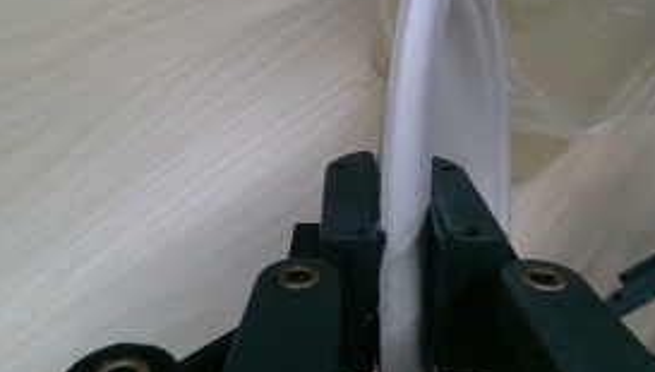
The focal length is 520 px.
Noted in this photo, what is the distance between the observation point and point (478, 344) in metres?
0.081

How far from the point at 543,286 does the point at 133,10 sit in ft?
1.096

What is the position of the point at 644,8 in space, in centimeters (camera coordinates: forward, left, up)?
(19.9, -12.6, 7.1)

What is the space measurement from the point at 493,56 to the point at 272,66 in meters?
0.181

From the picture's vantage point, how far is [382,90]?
33.6 centimetres

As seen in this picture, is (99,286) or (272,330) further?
(99,286)

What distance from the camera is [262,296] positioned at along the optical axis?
6.9 centimetres

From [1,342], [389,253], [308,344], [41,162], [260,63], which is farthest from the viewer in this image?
[260,63]

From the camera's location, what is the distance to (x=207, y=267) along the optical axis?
249mm

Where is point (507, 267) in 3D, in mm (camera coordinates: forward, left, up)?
(74, -26, -12)

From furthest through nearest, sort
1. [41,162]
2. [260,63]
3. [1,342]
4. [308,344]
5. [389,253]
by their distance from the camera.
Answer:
1. [260,63]
2. [41,162]
3. [1,342]
4. [389,253]
5. [308,344]

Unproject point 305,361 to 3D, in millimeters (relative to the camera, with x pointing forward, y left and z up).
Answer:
(57, 2, -19)

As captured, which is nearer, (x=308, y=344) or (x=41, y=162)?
(x=308, y=344)

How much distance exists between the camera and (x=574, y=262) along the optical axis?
11.24 inches

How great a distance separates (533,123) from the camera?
0.255 m

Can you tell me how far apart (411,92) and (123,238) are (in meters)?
0.199

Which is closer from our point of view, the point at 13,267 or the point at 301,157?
the point at 13,267

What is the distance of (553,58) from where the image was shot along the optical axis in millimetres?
231

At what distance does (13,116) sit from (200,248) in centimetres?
12.5

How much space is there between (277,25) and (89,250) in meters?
0.193

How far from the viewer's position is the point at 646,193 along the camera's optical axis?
32.6 centimetres

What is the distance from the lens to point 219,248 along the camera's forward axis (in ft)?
0.836

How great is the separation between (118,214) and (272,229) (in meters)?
0.074
